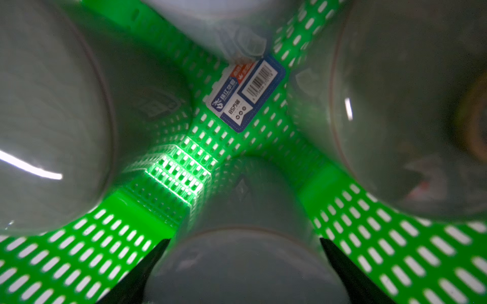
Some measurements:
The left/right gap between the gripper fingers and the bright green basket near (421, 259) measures 0.08 m to the right.
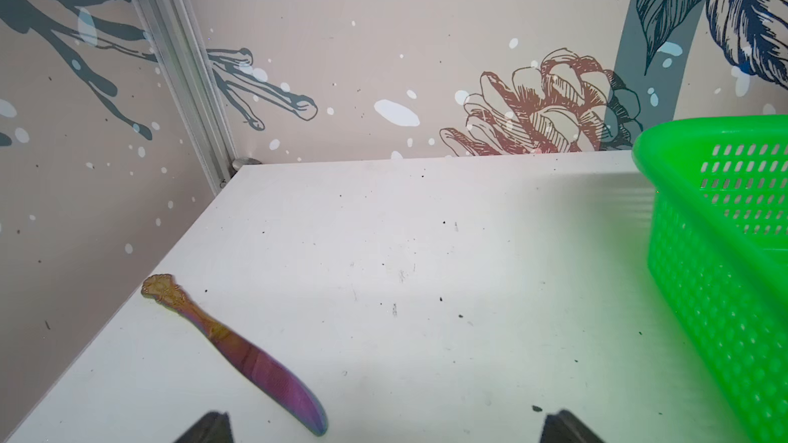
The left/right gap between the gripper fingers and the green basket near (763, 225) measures 0.29 m to the right.
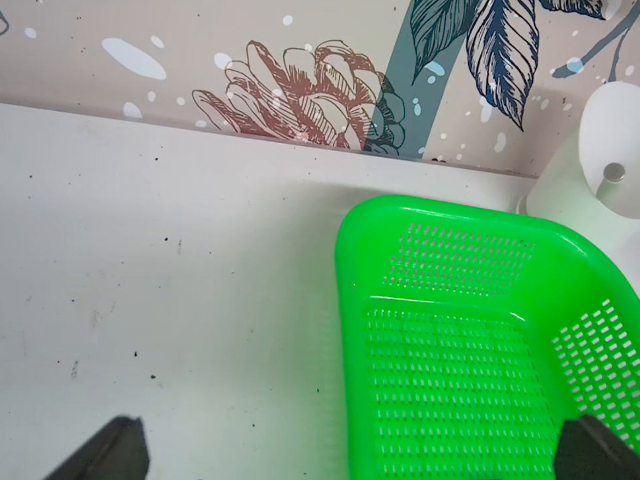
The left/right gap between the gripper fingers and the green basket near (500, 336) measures 0.14 m to the right.
